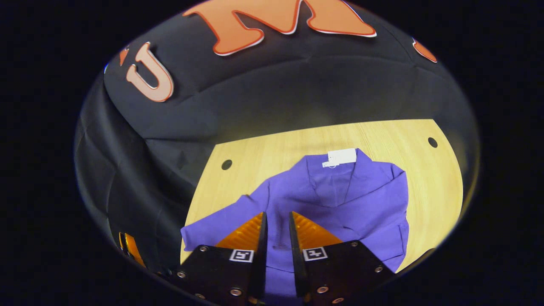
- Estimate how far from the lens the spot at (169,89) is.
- The z-distance from the camera to the spot at (169,89) is 29.0 centimetres.
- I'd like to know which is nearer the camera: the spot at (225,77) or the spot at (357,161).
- Out of the spot at (225,77) and the spot at (357,161), closest to the camera is the spot at (225,77).
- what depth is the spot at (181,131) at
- The range from the camera to the spot at (181,131) is 53.4 centimetres.
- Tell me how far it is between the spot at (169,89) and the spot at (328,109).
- The straight-line distance between the spot at (169,89) and the spot at (328,109) is 53.2 centimetres.
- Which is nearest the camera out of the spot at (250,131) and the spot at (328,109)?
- In the depth comparison of the spot at (250,131) and the spot at (328,109), the closer one is the spot at (328,109).
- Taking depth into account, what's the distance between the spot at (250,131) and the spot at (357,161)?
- The distance from the spot at (250,131) to the spot at (357,161) is 42.0 centimetres.
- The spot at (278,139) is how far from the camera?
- The spot at (278,139) appears at a camera distance of 54.8 centimetres.
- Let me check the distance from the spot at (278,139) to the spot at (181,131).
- The Euclidean distance from the spot at (278,139) to the spot at (181,131) measures 45.5 centimetres.
